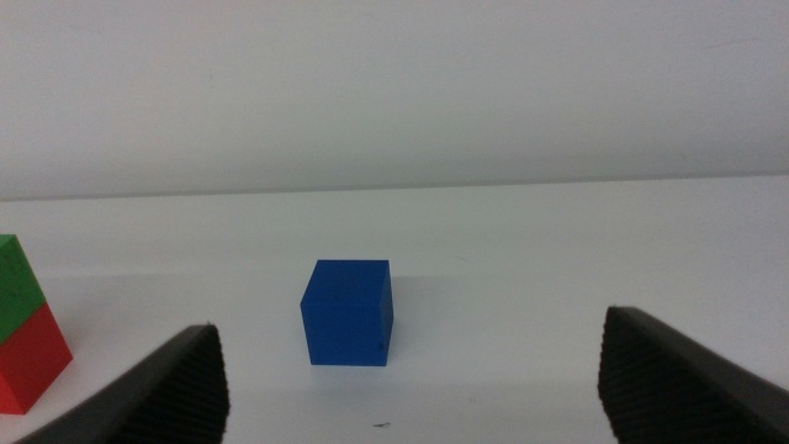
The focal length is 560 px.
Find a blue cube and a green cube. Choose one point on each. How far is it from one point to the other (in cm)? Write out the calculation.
Blue cube: pixel (347, 301), depth ~ 34.3 cm
Green cube: pixel (22, 300), depth ~ 34.2 cm
Offset across the image ~ 19.8 cm
Depth offset = 34.3 - 34.2 = 0.1 cm
Straight-line distance = sqrt(offset across the image**2 + depth offset**2) = sqrt(19.8**2 + 0.1**2) = 19.8 cm
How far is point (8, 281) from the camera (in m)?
0.329
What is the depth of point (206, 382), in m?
0.109
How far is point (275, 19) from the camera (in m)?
0.573
